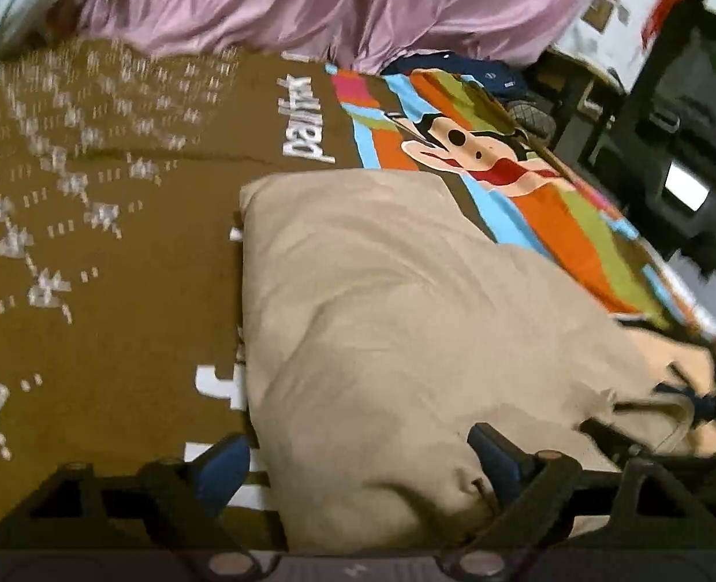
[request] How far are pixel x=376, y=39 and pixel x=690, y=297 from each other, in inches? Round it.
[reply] 44 inches
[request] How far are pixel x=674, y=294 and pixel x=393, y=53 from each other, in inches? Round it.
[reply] 42 inches
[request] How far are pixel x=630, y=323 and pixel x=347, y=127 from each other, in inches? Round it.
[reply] 20 inches
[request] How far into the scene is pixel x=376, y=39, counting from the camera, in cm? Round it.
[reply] 117 centimetres
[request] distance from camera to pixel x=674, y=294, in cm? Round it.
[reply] 51 centimetres
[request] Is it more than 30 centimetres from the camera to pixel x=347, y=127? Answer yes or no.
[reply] Yes
